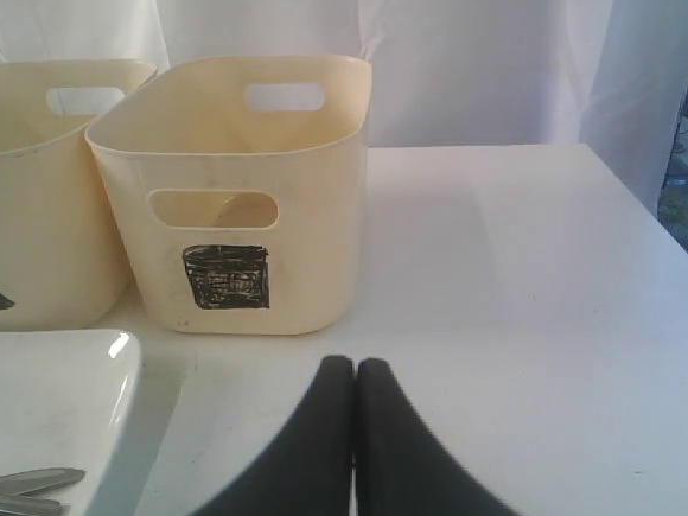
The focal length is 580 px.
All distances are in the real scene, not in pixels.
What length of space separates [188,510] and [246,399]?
7.8 cm

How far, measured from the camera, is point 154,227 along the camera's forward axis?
358 millimetres

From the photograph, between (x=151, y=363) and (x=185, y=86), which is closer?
(x=151, y=363)

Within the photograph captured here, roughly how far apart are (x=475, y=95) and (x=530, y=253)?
1.001 feet

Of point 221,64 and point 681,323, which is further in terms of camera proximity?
point 221,64

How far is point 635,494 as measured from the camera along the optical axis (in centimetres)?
31.0

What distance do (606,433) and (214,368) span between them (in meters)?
0.249

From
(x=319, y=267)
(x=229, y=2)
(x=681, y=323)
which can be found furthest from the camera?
(x=229, y=2)

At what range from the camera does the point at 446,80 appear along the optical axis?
0.731 m

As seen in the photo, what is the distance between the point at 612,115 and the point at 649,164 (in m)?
0.090

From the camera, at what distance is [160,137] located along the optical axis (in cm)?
46.4

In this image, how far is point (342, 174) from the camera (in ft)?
1.053

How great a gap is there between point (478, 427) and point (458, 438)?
0.015 m

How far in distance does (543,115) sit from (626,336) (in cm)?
41.2

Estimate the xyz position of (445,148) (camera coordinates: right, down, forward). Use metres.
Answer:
(0.127, -0.136, 0.723)

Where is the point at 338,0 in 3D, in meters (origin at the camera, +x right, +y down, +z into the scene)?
(-0.006, -0.304, 0.684)

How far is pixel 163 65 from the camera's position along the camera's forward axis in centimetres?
74.7

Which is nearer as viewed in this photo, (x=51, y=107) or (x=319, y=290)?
(x=319, y=290)

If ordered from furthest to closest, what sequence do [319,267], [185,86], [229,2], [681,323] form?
[229,2] > [185,86] > [681,323] > [319,267]

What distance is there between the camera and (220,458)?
13.29 inches

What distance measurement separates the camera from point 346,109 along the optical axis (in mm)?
552

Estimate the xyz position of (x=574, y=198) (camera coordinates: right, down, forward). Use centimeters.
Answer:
(23.8, -6.1, 59.9)

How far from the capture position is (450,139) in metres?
0.781
